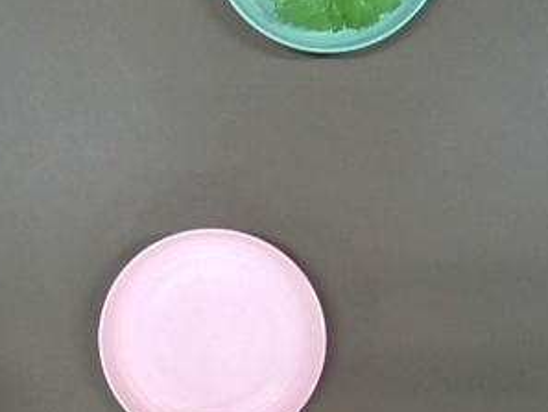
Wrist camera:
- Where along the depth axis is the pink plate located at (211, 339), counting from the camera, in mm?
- 633 mm.
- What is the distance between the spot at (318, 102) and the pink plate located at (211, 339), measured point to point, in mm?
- 226 mm.
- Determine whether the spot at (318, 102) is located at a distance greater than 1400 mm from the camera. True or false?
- False.
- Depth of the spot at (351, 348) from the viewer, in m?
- 0.640 m.
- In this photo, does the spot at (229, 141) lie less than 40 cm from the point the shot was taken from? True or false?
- False.
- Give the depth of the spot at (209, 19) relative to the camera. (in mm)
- 623 mm.
